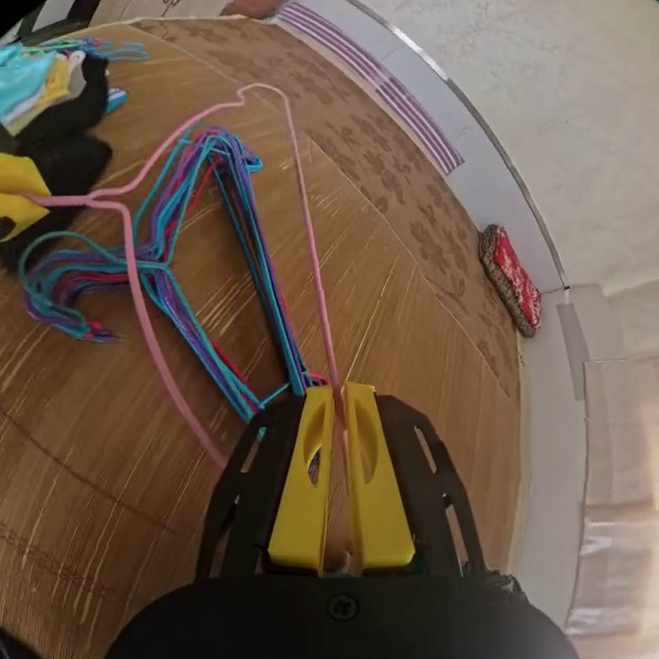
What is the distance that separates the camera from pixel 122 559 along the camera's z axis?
0.573 ft

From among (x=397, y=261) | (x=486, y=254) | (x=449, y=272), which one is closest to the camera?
(x=397, y=261)

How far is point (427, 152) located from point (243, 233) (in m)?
1.656

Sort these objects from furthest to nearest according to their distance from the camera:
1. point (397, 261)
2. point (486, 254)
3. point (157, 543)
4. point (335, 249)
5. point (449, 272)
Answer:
point (486, 254) > point (449, 272) > point (397, 261) > point (335, 249) > point (157, 543)

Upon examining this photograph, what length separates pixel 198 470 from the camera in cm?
27.6

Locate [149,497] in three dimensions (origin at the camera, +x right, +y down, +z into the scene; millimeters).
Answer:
(-201, 169, 227)

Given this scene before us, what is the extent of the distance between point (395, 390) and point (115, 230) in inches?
22.05

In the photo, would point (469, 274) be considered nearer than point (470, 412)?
No

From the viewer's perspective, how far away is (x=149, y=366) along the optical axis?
28.5 cm

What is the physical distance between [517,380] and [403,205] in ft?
3.463

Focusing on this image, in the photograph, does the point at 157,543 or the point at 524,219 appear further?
the point at 524,219

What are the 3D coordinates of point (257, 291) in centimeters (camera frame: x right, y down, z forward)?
(-10.6, -5.8, 41.2)

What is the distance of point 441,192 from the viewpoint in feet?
4.675

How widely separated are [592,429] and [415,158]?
1.669 meters

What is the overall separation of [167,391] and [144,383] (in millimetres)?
30

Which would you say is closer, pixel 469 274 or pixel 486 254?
pixel 469 274

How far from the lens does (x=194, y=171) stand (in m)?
0.331

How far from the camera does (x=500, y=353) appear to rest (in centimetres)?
116.2

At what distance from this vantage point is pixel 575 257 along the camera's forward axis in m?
1.521

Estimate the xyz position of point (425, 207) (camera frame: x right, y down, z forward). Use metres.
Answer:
(0.396, -0.534, 1.118)

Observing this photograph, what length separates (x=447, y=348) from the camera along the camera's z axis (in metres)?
0.787

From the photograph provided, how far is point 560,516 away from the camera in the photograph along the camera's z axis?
0.760m

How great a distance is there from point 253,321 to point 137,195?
269 mm
